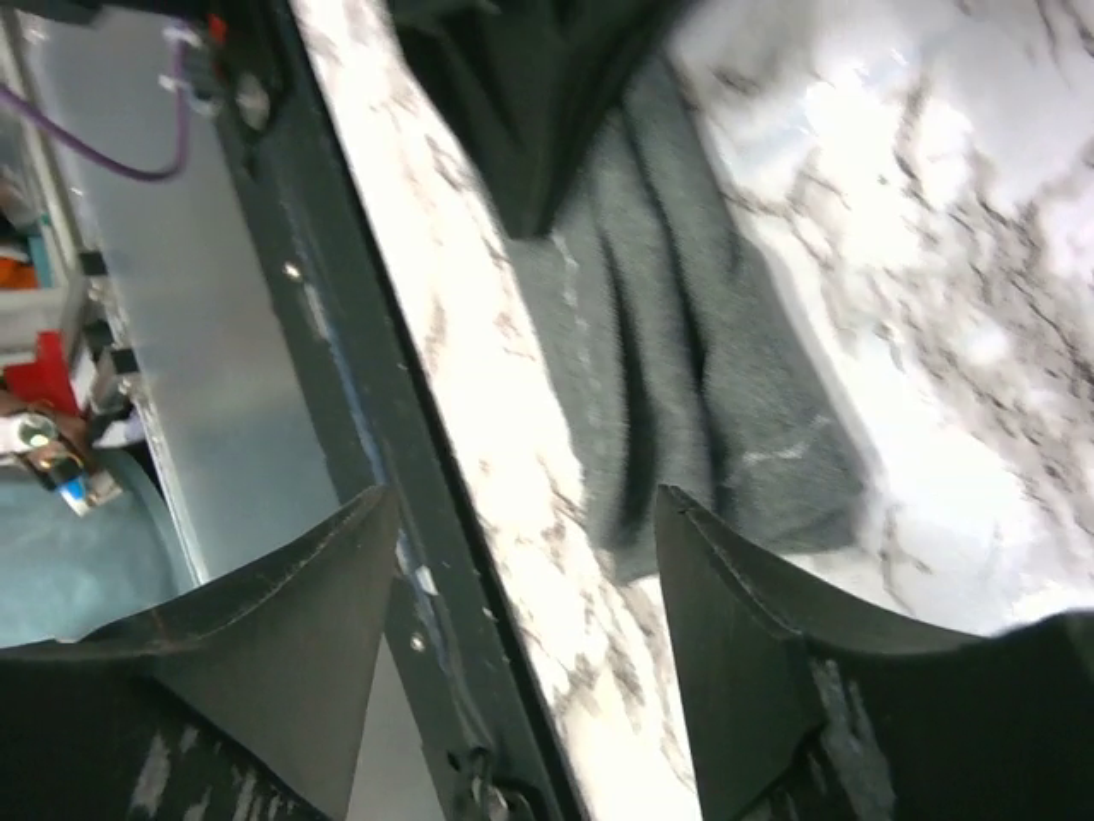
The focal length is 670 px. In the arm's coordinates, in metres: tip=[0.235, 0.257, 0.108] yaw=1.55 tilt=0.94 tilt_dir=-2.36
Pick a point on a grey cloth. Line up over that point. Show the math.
Grey cloth: pixel (689, 389)
Going straight down, the gripper lands at: (724, 422)
Error right in the image ≈ -0.011 m
Error up in the image ≈ 0.009 m
Image right, in the arm's axes = (cos(yaw), sin(yaw)) = (cos(1.55), sin(1.55)) = (0.021, 1.000)
Image up, in the arm's axes = (-sin(yaw), cos(yaw)) = (-1.000, 0.021)
Move = error right * image right + error up * image up = -0.011 * (0.021, 1.000) + 0.009 * (-1.000, 0.021) = (-0.009, -0.011) m
Goal = tip + move = (0.235, 0.257) + (-0.009, -0.011) = (0.226, 0.246) m
Length of the move = sqrt((-0.009)^2 + (-0.011)^2) = 0.014 m
Lined up before moving (within 0.02 m)? 0.014 < 0.02, so yes
